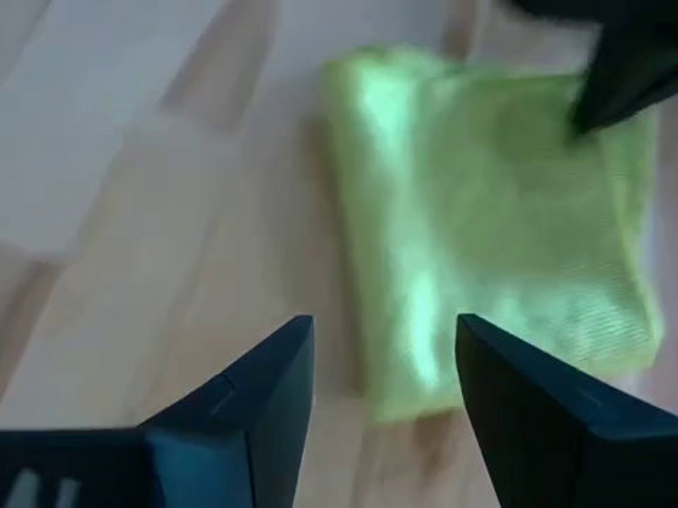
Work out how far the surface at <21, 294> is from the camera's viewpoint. It's roughly 158 millimetres from the lens.
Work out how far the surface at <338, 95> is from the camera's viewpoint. It's roughly 191 millimetres from the lens.
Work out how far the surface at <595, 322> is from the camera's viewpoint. It's roughly 196 millimetres from the lens.
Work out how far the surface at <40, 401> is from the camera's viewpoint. It's roughly 153 millimetres from the lens.
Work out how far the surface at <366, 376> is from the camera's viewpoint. It's roughly 190 millimetres from the lens.
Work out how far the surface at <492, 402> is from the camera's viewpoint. It's roughly 85 millimetres from the lens.
